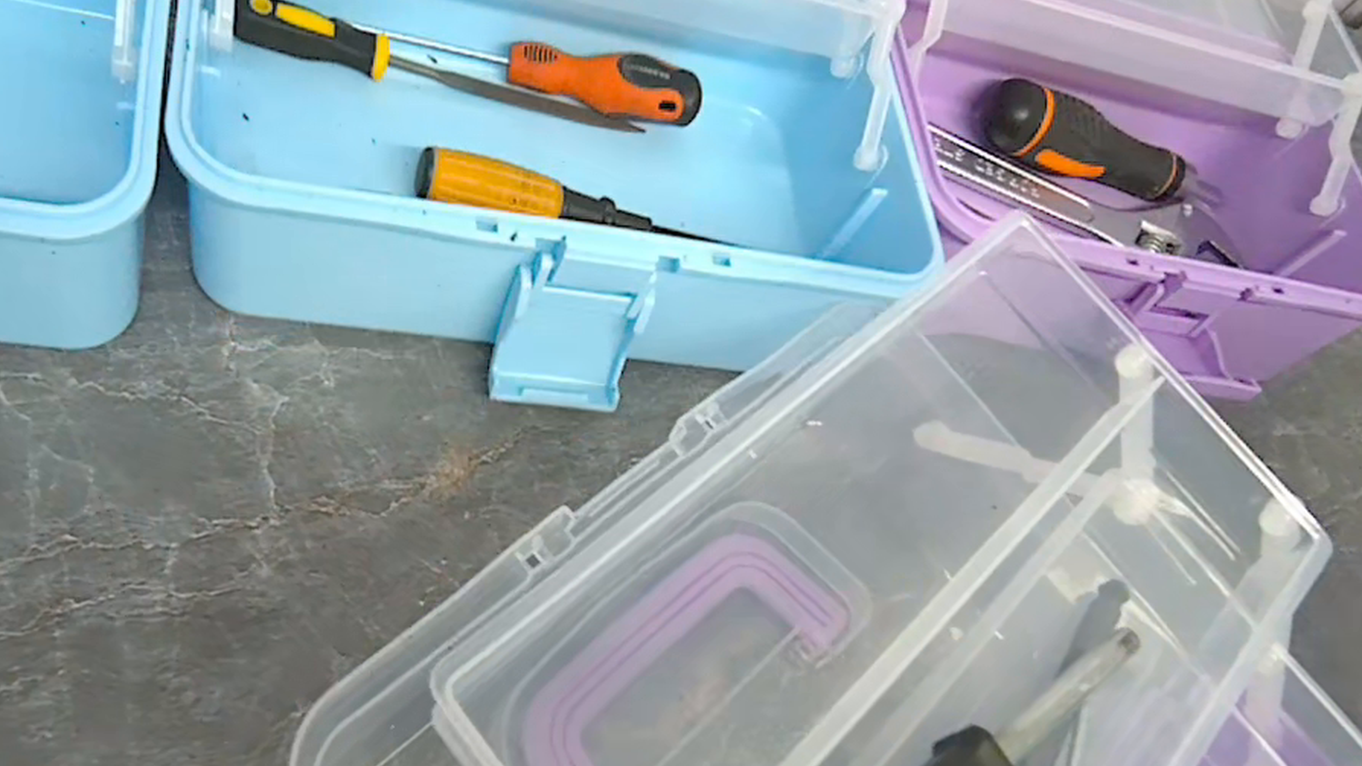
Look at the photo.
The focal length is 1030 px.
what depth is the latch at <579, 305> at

340 millimetres.

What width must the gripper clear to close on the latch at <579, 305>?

48 millimetres.

